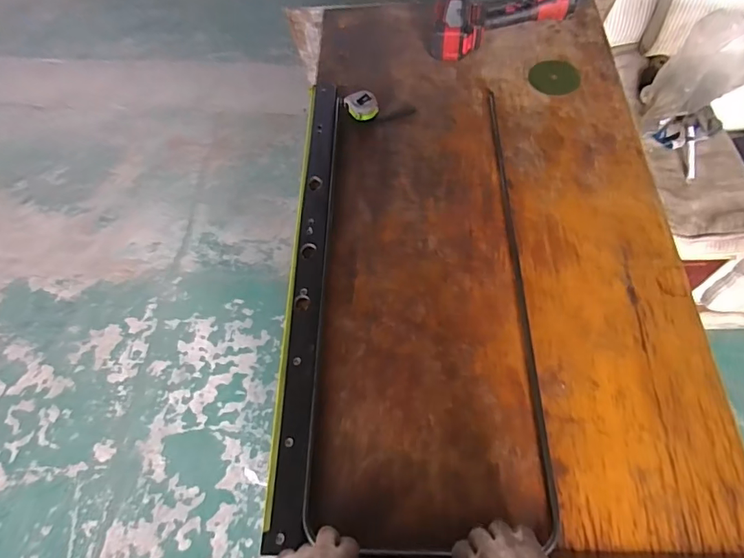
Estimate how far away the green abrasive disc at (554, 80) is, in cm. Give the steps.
Endpoints: (527, 78), (580, 78)
Actual size: about 11.2 cm
Size in pixels = 580 - 527 = 53 px
Focal length: about 470 px
Distance from the camera = focal length * actual size / size in pixels = 470 * 11.2 / 53 = 99.3 cm
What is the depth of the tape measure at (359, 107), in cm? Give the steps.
Endpoints: (347, 112), (377, 101)
Actual size: about 6.4 cm
Size in pixels = sqrt((377 - 347)^2 + (112 - 101)^2) = 32 px
Distance from the camera = focal length * actual size / size in pixels = 470 * 6.4 / 32 = 94.0 cm
